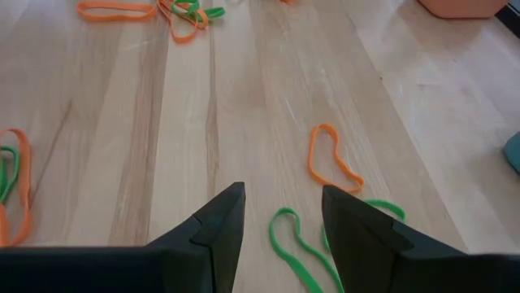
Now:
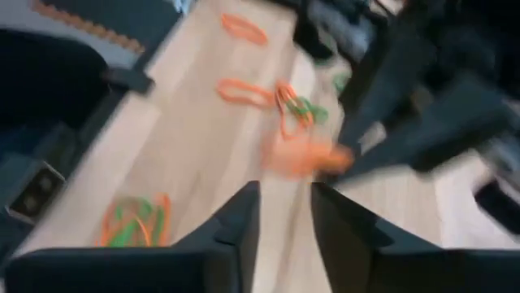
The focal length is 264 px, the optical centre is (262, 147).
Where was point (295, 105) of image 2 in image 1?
[184, 11]
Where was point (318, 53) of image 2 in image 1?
moved
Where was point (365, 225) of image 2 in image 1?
on the gripper
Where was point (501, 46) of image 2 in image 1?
out of view
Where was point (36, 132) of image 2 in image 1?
out of view
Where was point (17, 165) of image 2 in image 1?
out of view
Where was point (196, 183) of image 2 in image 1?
[68, 111]
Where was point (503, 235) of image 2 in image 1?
[445, 75]
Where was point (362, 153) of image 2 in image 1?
moved
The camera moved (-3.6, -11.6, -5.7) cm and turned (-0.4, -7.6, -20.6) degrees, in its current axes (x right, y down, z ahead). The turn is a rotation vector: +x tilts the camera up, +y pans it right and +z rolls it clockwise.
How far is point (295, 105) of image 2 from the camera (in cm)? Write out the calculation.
In image 1: (184, 11)
Lens distortion: small
With the camera's turn undone = (184, 11) rotated by (0.4, 7.6, 20.6) degrees = (272, -1)
Shift in y = -1 − 105 = -106 px
Pixels from centre = -1 − 147 = -148 px
Depth = (focal length × move down − pixels from centre × move ahead) ÷ shift = (264 × (-11.6) − (-148) × (-5.7)) ÷ (-106) = (-3062.4 − 843.6) ÷ (-106) = -3906 ÷ (-106) = 36.8 cm
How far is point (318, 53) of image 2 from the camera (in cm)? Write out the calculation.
In image 1: it moved, so can't triangulate
Estimated depth ≈ 18.8 cm
